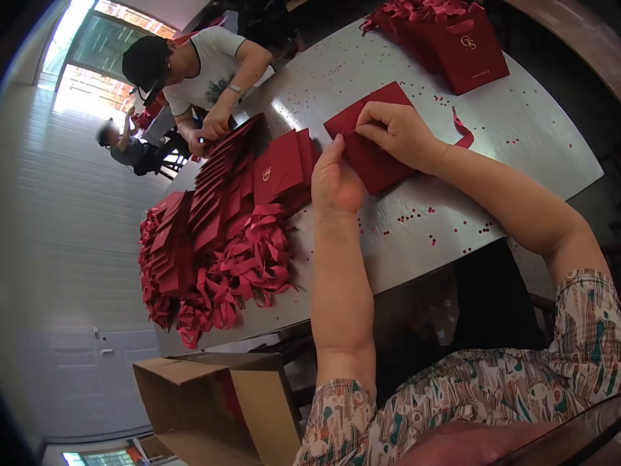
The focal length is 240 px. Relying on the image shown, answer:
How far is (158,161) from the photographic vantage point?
182.0cm

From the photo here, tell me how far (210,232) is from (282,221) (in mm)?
182

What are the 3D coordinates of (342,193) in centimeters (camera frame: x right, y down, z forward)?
(4.3, -5.4, 32.2)

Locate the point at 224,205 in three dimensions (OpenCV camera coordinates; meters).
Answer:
(-0.203, -0.066, 0.533)

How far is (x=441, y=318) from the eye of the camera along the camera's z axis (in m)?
0.918

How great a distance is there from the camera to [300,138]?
45.7cm

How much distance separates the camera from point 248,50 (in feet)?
1.815

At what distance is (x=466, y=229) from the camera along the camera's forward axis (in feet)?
0.953

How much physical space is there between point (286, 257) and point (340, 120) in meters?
0.259

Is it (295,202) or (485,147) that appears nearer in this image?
(485,147)

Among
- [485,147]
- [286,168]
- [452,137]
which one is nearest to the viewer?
[485,147]

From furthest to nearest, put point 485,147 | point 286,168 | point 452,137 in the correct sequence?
1. point 286,168
2. point 452,137
3. point 485,147

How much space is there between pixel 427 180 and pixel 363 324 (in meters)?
0.242

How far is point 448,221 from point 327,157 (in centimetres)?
19.8

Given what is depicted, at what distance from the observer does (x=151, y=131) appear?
1.372 meters

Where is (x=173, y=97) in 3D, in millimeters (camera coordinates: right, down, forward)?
(-559, -539, 723)

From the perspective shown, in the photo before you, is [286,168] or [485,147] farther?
[286,168]

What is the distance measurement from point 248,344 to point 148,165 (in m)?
1.716

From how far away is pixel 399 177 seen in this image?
1.129ft

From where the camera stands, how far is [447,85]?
321 millimetres

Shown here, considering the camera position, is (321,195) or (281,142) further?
(281,142)

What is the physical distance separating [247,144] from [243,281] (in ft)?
1.106

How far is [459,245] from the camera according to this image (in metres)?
0.294
